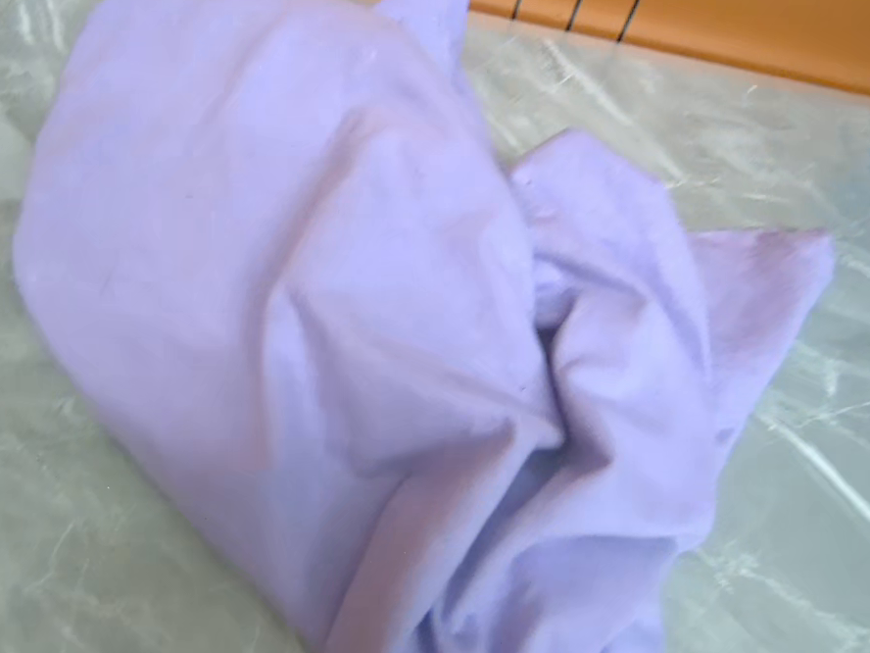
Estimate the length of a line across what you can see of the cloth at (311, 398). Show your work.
Real size ~ 24.8 cm
Edges: (22, 295), (702, 538)
Size in the image = sqrt((702 - 22)**2 + (538 - 295)**2) = 722 px
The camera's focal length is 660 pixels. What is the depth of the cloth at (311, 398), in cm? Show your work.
Distance = focal length * real size / size in the image = 660 * 24.8 / 722 = 22.7 cm
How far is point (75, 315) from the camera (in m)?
0.238
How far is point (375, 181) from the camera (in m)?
0.244
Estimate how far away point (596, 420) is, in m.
0.215
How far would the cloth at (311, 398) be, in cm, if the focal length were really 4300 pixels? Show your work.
Distance = focal length * real size / size in the image = 4300 * 24.8 / 722 = 147.7 cm
